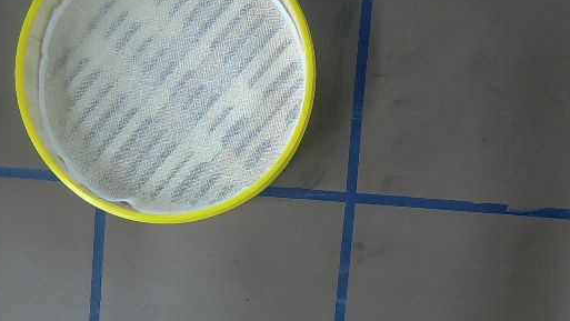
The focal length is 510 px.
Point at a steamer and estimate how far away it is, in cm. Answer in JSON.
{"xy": [166, 86], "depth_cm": 40.8}
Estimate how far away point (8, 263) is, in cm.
50.7
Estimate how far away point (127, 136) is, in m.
0.411
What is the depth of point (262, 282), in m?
0.508
